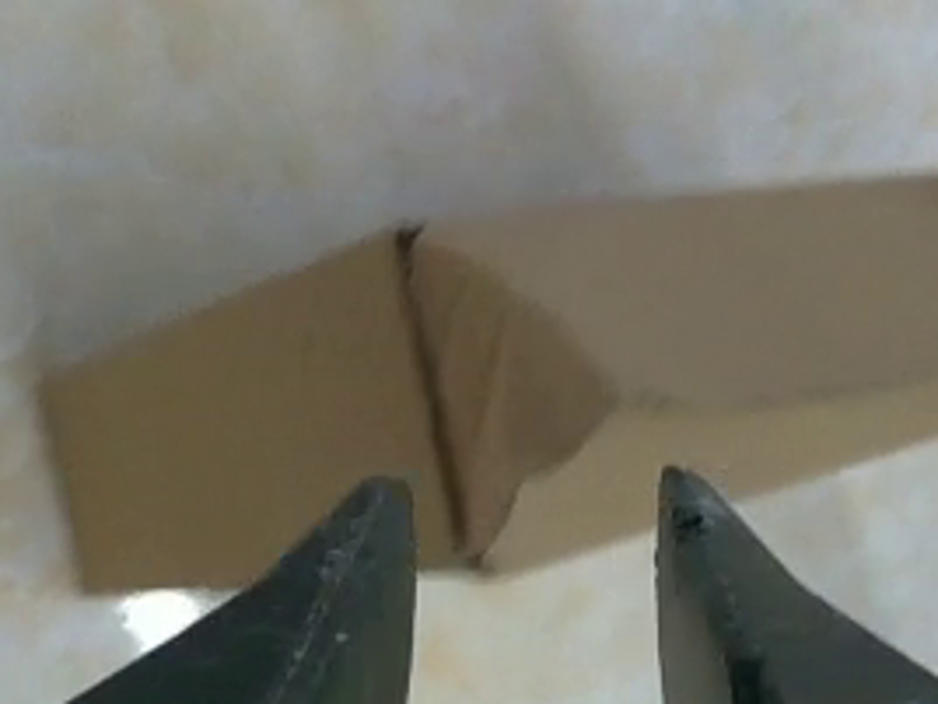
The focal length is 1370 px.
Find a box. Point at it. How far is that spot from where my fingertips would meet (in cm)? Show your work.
Where the fingertips would meet: at (530, 508), depth ~ 14.9 cm
Box: at (757, 337), depth ~ 24.1 cm
Ahead = object depth - fingertip depth = 24.1 - 14.9 = 9.2 cm
Right of the fingertips ~ 4.1 cm
Down from the fingertips ~ -1.8 cm
Total distance = sqrt(ahead**2 + right**2 + down**2) = sqrt(9.2**2 + 4.1**2 + (-1.8)**2) = 10.2 cm
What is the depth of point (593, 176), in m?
0.51
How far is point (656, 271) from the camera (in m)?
0.24
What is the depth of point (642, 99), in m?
0.54
